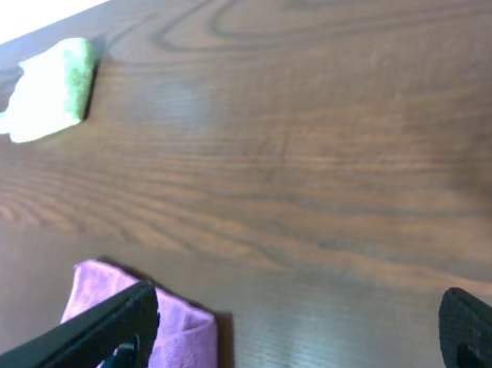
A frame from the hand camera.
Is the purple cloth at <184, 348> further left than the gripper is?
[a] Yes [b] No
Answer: a
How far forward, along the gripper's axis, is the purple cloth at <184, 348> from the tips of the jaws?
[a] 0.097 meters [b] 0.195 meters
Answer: a
